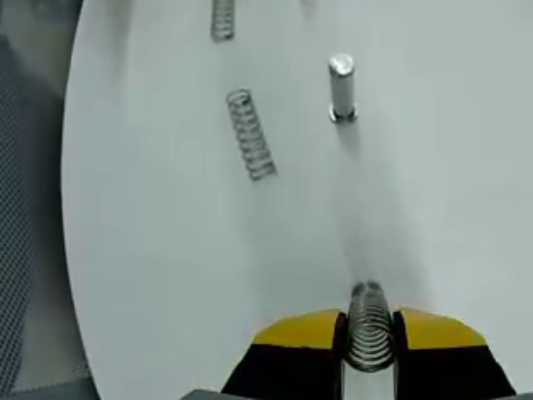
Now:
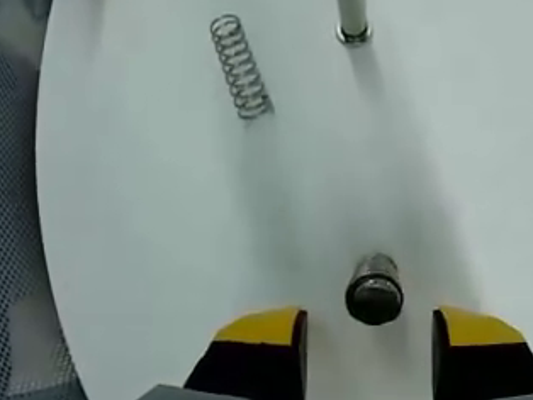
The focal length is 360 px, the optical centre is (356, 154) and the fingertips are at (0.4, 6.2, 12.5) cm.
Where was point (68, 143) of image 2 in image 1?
[94, 177]
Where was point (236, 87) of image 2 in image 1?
[247, 152]
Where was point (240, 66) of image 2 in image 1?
[250, 134]
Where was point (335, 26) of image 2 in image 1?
[328, 107]
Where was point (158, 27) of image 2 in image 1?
[179, 86]
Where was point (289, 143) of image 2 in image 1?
[288, 199]
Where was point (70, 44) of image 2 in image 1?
[94, 84]
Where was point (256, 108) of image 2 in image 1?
[262, 170]
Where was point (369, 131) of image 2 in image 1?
[354, 195]
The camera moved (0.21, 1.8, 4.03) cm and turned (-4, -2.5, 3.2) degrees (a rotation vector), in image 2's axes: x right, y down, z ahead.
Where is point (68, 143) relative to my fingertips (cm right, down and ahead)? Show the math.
Same point in image 1: (94, 177)
Lens distortion: too large to triangulate
Estimated depth ≈ 15.9 cm
Right of the camera ≈ -16.7 cm
Down from the camera ≈ -0.7 cm
Offset = (right, down, depth) − fingertips = (-16.7, -0.7, 15.9) − (0.4, 6.2, 12.5) = (-17.1, -6.9, 3.4) cm
Between the fingers? no
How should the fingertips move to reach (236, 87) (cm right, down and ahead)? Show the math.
Same point in image 1: (247, 152)
Lens distortion: small
Without the rotation = (247, 152) rotated by (4, 2.5, -3.2) degrees = (263, 133)
Disparity in y = 133 − 87 = 46 px
Pixels from centre = 133 − 154 = -21 px
Depth = (focal length × move down − pixels from centre × move ahead) ÷ disparity = (360 × 1.8 − (-21) × 4.03) ÷ 46 = (648 − (-84.63)) ÷ 46 = 732.63 ÷ 46 = 15.9 cm
Right of the camera ≈ -5.6 cm
Down from the camera ≈ -3.1 cm
Offset = (right, down, depth) − fingertips = (-5.6, -3.1, 15.9) − (0.4, 6.2, 12.5) = (-6.0, -9.3, 3.4) cm
Between the fingers? no
